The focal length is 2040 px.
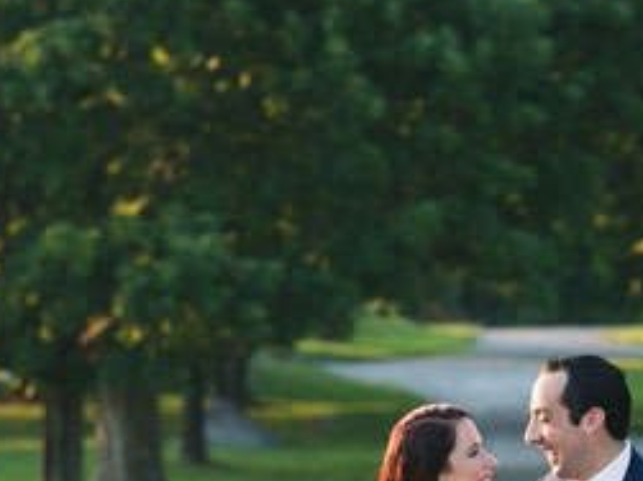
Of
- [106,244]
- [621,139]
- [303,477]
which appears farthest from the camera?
[303,477]

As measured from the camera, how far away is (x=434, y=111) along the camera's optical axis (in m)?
25.5

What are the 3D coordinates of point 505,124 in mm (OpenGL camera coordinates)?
(2309, 1465, -25494)

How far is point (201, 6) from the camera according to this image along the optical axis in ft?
79.3

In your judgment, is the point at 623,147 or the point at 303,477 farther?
the point at 303,477

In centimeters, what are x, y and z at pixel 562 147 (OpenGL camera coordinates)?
(326, 127, -2754)

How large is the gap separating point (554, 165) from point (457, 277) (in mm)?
3605

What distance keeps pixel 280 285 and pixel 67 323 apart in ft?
8.63

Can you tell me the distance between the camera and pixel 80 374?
24078 mm

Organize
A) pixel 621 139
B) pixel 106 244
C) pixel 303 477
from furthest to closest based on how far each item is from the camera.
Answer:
pixel 303 477 → pixel 621 139 → pixel 106 244

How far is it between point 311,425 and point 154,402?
18407mm

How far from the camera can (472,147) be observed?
25.4 metres

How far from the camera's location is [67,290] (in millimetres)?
22125

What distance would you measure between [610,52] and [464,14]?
289cm

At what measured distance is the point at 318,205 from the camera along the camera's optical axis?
24.6 m

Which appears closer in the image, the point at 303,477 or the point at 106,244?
the point at 106,244

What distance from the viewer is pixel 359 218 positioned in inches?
977

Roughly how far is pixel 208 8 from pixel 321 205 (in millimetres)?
2680

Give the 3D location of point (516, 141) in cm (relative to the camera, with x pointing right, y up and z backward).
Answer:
(261, 133, -2725)

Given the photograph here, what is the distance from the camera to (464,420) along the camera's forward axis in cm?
586

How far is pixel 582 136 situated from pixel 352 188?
4.81 m

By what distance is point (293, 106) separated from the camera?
2469cm
